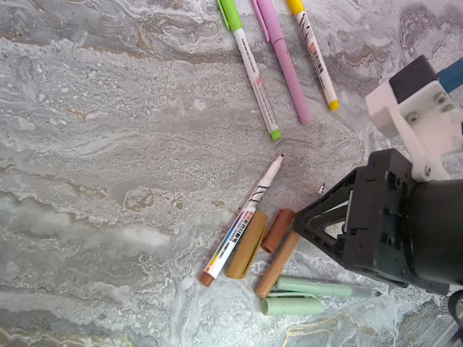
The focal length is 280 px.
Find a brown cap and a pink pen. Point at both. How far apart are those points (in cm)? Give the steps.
Brown cap: pixel (281, 225), depth: about 24.9 cm
Pink pen: pixel (261, 0), depth: about 28.0 cm
Gap in the image plane: about 20.6 cm
Depth gap = 28.0 - 24.9 = 3.1 cm
Distance = sqrt(gap in the image plane^2 + depth gap^2) = sqrt(20.6^2 + 3.1^2) = 20.8 cm
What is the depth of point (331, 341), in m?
0.264
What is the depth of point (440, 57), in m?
0.427
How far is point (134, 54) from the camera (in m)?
0.226
